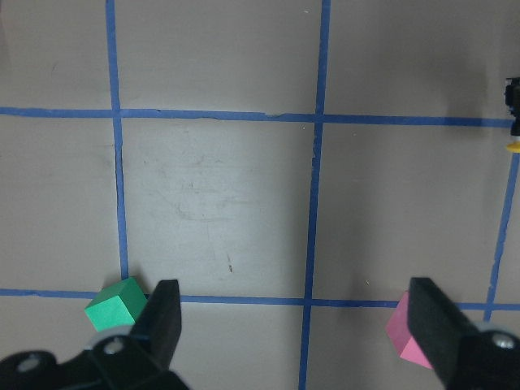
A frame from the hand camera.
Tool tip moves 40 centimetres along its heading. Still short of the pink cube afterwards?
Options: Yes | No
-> No
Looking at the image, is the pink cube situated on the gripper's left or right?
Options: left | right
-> right
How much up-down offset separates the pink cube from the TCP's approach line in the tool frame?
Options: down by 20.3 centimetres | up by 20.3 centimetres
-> down by 20.3 centimetres
